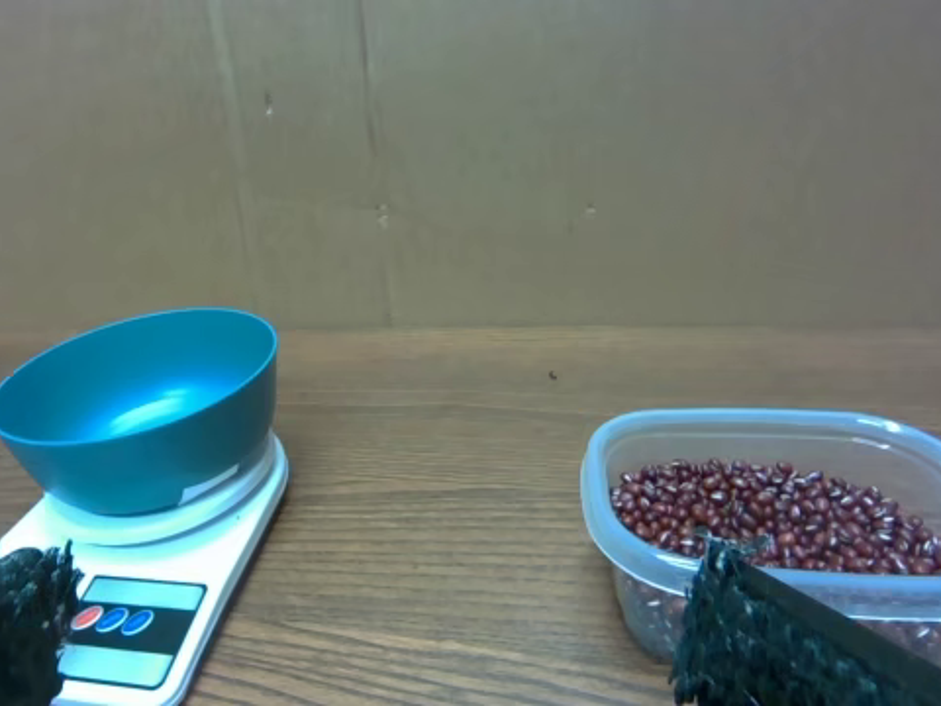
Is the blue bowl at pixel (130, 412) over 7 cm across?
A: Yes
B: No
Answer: A
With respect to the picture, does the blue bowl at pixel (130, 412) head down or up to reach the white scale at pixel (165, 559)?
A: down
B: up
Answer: A
